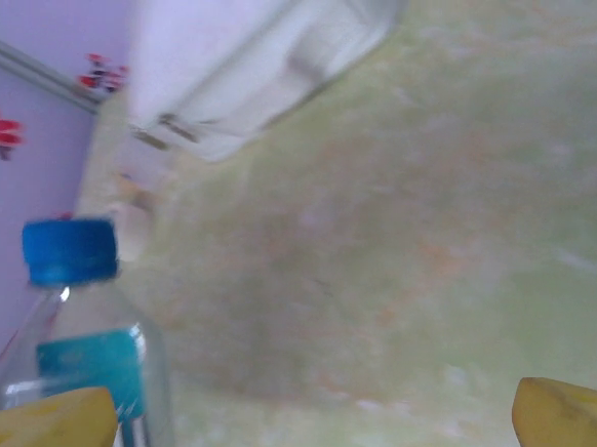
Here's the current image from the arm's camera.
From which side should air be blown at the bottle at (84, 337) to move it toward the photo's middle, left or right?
left
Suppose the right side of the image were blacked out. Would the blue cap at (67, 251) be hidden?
no
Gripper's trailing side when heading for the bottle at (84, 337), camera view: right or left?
right
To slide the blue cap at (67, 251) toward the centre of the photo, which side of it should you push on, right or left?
left
